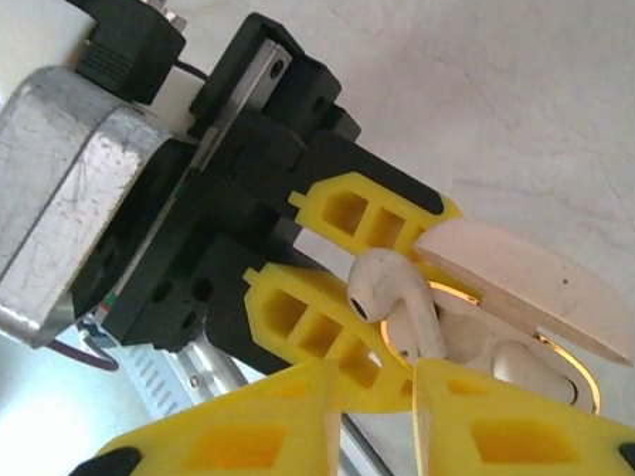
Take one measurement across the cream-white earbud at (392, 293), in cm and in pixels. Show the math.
Actual size ≈ 2.4 cm
Opposite edges: (352, 268), (438, 322)
Apparent size = √((438 − 352)² + (322 − 268)²) = 102 px
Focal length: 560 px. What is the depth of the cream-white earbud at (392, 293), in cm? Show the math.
Distance from the camera = focal length × actual size / apparent size = 560 × 2.4 / 102 = 13.2 cm
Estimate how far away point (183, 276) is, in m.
0.151
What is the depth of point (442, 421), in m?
0.068
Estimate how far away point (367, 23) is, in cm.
45.5
